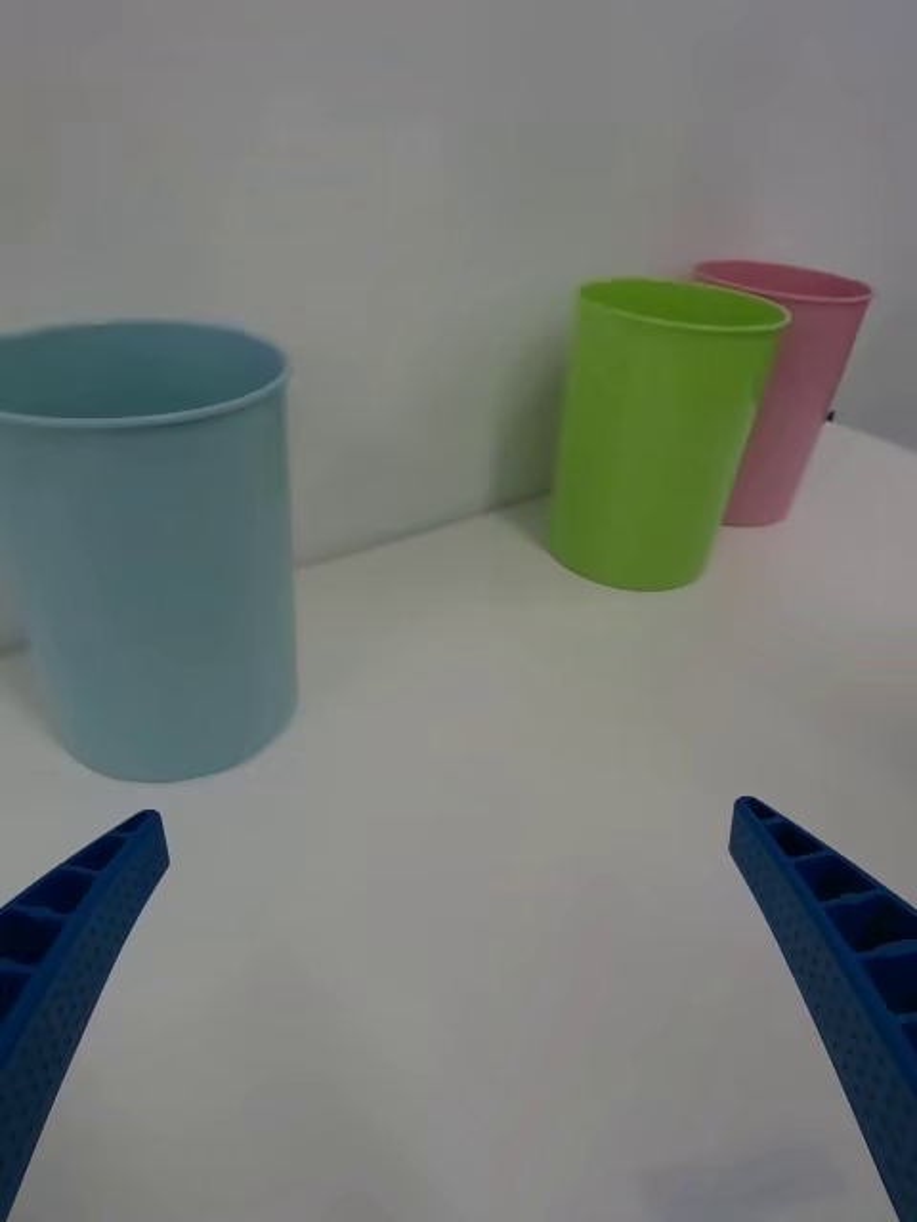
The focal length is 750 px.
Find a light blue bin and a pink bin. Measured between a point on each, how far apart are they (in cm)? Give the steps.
Light blue bin: pixel (153, 571), depth ≈ 35.2 cm
Pink bin: pixel (793, 413), depth ≈ 68.6 cm
Difference in the image plane ≈ 48.2 cm
Depth difference = 68.6 − 35.2 = 33.4 cm
Total distance = √(difference in the image plane² + depth difference²) = √(48.2² + 33.4²) = 58.6 cm
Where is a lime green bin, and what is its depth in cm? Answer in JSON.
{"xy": [650, 440], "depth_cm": 57.0}
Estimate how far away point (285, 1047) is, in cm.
31.8
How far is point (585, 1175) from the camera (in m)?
0.280
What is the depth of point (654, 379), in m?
0.544
